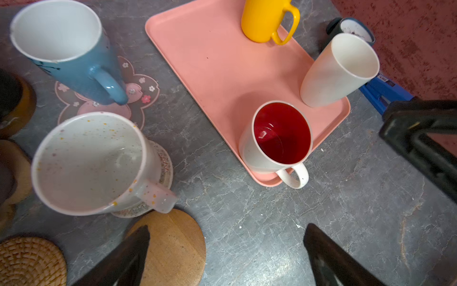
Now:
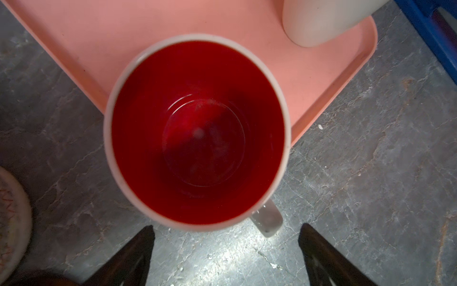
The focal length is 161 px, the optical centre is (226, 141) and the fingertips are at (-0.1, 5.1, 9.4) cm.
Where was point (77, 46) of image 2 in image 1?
[201, 95]
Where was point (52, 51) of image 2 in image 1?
[193, 96]
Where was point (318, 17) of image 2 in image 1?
[319, 95]
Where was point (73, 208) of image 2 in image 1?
[191, 174]
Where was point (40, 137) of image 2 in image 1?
[179, 135]
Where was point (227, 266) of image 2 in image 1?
[271, 221]
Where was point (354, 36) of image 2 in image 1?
[338, 105]
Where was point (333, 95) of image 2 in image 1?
[328, 133]
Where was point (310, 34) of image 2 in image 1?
[315, 101]
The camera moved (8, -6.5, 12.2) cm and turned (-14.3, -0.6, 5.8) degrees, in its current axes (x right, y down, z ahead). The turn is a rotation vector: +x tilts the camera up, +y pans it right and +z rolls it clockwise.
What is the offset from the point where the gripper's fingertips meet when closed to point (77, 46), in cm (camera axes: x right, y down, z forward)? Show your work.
In image 1: (201, 95)
Lens distortion: small
Corrected for the turn = (201, 95) rotated by (14.3, 0.6, -5.8) degrees = (193, 50)
Parallax in x = 193 - 77 = 116 px
Pixels from centre = 193 - 226 = -33 px
Depth = (focal length · move right - pixels from centre · move ahead) / parallax = (161 · 8 - (-33) · 12.2) / 116 = (1288 - (-402.6)) / 116 = 1690.6 / 116 = 14.6 cm
Right of the camera ≈ -13.5 cm
Down from the camera ≈ -8.1 cm
From the fingertips = (right, down, depth) - fingertips = (-13.5, -8.1, 14.6) - (-0.1, 5.1, 9.4) = (-13.4, -13.2, 5.2) cm
If I closed now, would that point be between the fingertips? no
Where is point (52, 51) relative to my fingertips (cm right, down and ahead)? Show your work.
In image 1: (193, 96)
Lens distortion: small
Corrected for the turn = (193, 96) rotated by (14.3, 0.6, -5.8) degrees = (184, 53)
Parallax in x = 184 - 52 = 132 px
Pixels from centre = 184 - 226 = -42 px
Depth = (focal length · move right - pixels from centre · move ahead) / parallax = (161 · 8 - (-42) · 12.2) / 132 = (1288 - (-512.4)) / 132 = 1800.4 / 132 = 13.6 cm
Right of the camera ≈ -14.7 cm
Down from the camera ≈ -7.1 cm
From the fingertips = (right, down, depth) - fingertips = (-14.7, -7.1, 13.6) - (-0.1, 5.1, 9.4) = (-14.6, -12.2, 4.2) cm
If I closed now, would that point be between the fingertips? no
